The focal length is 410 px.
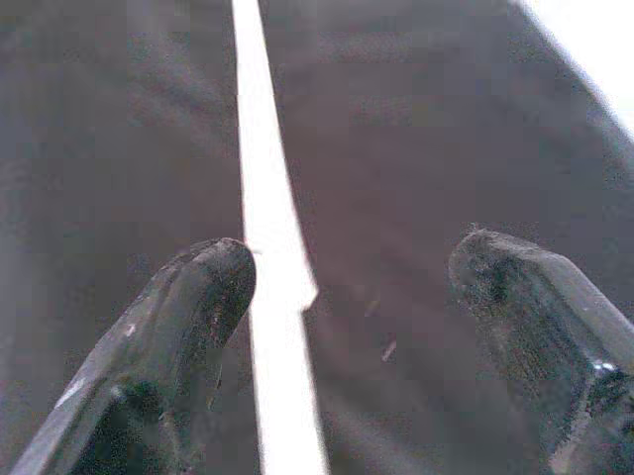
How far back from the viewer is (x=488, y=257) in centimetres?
8.6

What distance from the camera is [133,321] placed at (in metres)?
0.065

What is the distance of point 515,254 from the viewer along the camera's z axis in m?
0.079

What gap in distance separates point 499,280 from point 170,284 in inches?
2.53

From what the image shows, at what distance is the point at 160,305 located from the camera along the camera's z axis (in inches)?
2.65

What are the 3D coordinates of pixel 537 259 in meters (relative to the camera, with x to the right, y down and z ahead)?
(0.040, 0.004, 0.074)

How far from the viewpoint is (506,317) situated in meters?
0.079

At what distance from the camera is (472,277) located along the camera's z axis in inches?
3.65

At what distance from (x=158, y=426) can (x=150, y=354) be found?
1.1cm

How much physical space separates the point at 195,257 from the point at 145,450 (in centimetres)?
3.5

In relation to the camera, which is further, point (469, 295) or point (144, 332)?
point (469, 295)

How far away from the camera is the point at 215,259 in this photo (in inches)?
3.34

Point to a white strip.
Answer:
(271, 286)

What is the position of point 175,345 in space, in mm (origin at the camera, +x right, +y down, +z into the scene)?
(-23, 17, 63)

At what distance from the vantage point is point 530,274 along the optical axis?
73 millimetres

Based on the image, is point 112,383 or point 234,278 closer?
point 112,383
